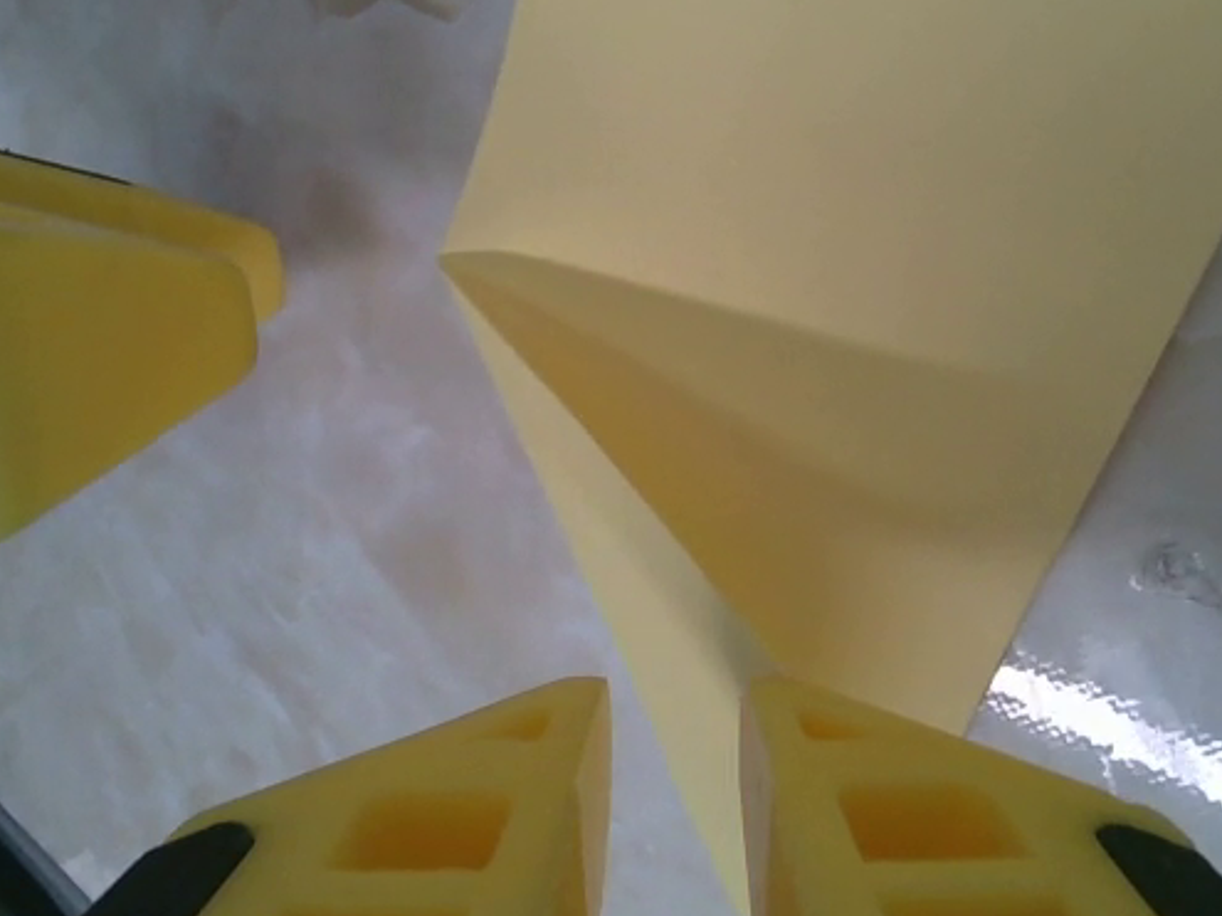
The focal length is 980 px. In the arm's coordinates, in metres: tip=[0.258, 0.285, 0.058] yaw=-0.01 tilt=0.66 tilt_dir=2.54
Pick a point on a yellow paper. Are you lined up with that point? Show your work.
Yellow paper: at (909, 55)
Where the gripper would land if lowered straight down: (865, 584)
Offset right in the image ≈ 0.005 m
Offset up in the image ≈ 0.069 m
Image right, in the arm's axes = (cos(yaw), sin(yaw)) = (cos(-0.01), sin(-0.01)) = (1.000, -0.010)
Image up, in the arm's axes = (-sin(yaw), cos(yaw)) = (0.010, 1.000)
Move = offset right · image right + offset up · image up = 0.005 · (1.000, -0.010) + 0.069 · (0.010, 1.000) = (0.006, 0.069) m
Goal = tip + move = (0.258, 0.285) + (0.006, 0.069) = (0.264, 0.354) m
Distance to move = √(0.006² + 0.069²) = 0.069 m
Lined up (within 0.02 m)? 0.069 ≥ 0.02, so no
